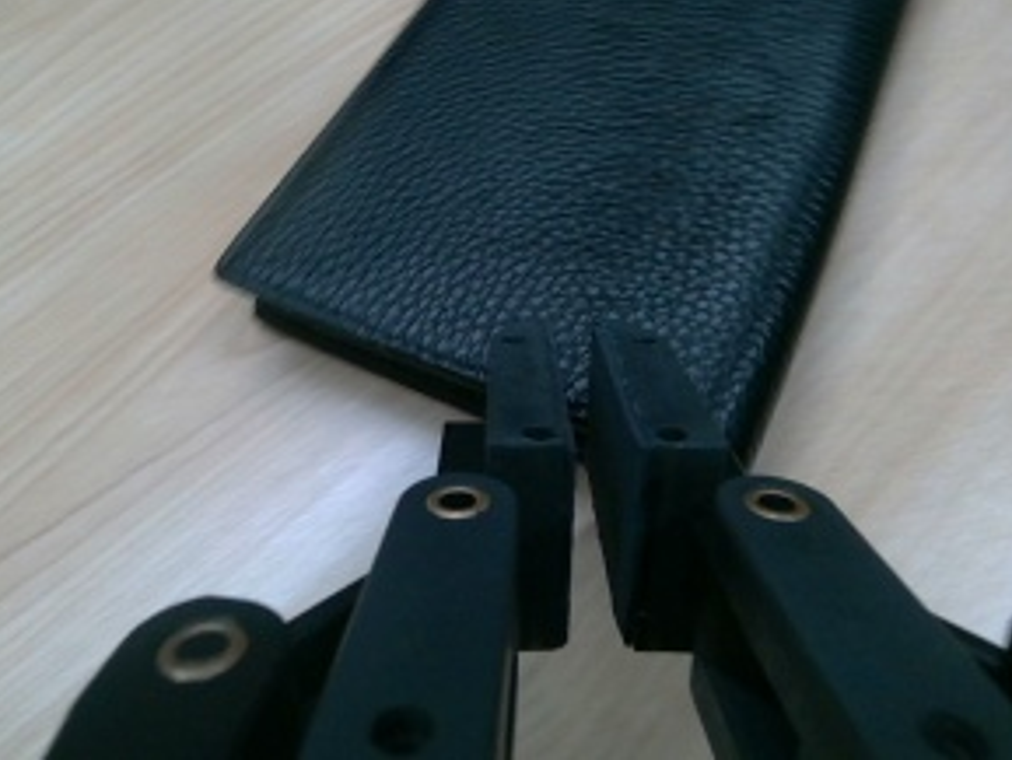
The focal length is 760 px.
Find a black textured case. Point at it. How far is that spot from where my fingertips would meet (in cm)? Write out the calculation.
Where the fingertips would meet: pixel (562, 390), depth: about 11.4 cm
Black textured case: pixel (576, 166), depth: about 14.6 cm
Ahead = object depth - fingertip depth = 14.6 - 11.4 = 3.2 cm
Right of the fingertips: about 0.5 cm
Down from the fingertips: about -4.1 cm
Straight-line distance = sqrt(ahead^2 + right^2 + down^2) = sqrt(3.2^2 + 0.5^2 + (-4.1)^2) = 5.2 cm
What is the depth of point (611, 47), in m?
0.16
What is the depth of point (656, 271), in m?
0.13
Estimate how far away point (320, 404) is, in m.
0.14
